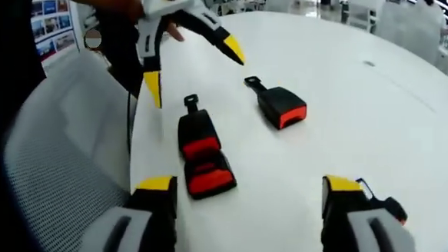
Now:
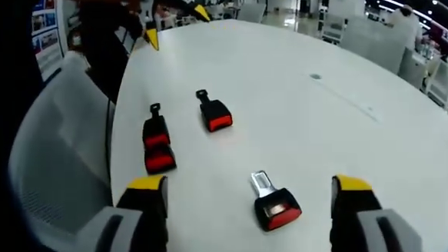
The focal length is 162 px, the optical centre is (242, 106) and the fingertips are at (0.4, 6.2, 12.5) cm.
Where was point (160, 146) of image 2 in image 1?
[210, 155]
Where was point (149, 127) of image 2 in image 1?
[186, 126]
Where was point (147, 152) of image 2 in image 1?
[188, 164]
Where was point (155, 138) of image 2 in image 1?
[199, 143]
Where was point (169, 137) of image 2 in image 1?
[219, 140]
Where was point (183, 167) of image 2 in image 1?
[247, 183]
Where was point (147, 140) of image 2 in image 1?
[185, 146]
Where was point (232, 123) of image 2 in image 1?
[305, 116]
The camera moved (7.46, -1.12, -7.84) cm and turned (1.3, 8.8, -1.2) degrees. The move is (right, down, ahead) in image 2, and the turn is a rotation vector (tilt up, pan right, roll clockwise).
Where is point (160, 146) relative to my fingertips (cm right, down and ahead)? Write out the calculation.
Same point in image 1: (210, 155)
Lens distortion: too large to triangulate
Depth ≈ 24.2 cm
Right of the camera ≈ -13.6 cm
Down from the camera ≈ 6.7 cm
From the fingertips = (right, down, depth) - fingertips = (-13.6, 6.7, 24.2) - (0.4, 6.2, 12.5) = (-14.0, 0.5, 11.7) cm
Is that point where the fingertips would close? no
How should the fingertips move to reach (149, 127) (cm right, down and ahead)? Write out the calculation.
Same point in image 1: (186, 126)
Lens distortion: too large to triangulate
Depth ≈ 26.7 cm
Right of the camera ≈ -17.4 cm
Down from the camera ≈ 3.9 cm
From the fingertips = (right, down, depth) - fingertips = (-17.4, 3.9, 26.7) - (0.4, 6.2, 12.5) = (-17.8, -2.3, 14.2) cm
Is that point where the fingertips would close? no
